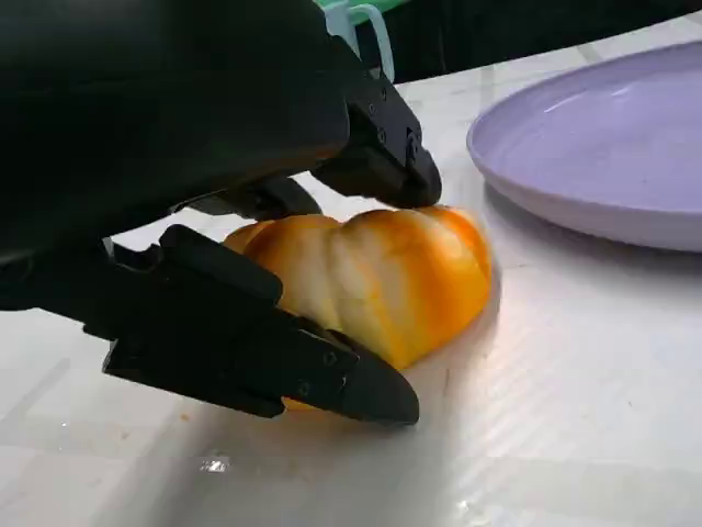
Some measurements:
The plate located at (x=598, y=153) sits 216 mm from the camera.
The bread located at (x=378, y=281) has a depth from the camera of 122 mm.
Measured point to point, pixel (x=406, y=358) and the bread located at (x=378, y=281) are 26 mm apart.
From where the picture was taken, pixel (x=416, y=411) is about 116 mm away.
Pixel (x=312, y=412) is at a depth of 134 mm.
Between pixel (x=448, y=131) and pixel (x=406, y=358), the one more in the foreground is pixel (x=406, y=358).
